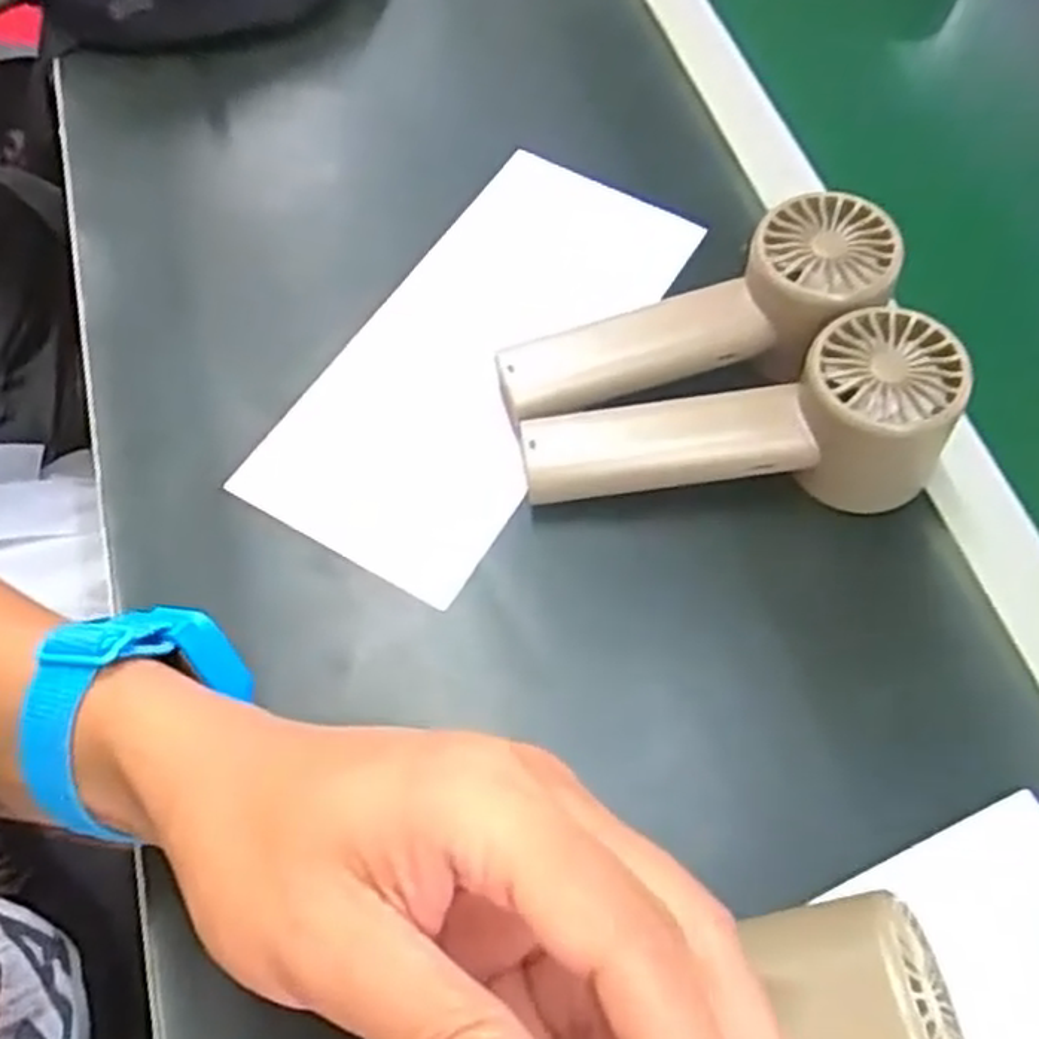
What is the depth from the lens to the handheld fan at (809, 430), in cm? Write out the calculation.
Edge pixels: (529, 501), (968, 355)
Real size across the view: about 17.0 cm
Size in pixels = sqrt((968 - 529)^2 + (501 - 355)^2) = 463 px
Focal length: about 1000 px
Distance = focal length * real size / size in pixels = 1000 * 17.0 / 463 = 36.7 cm
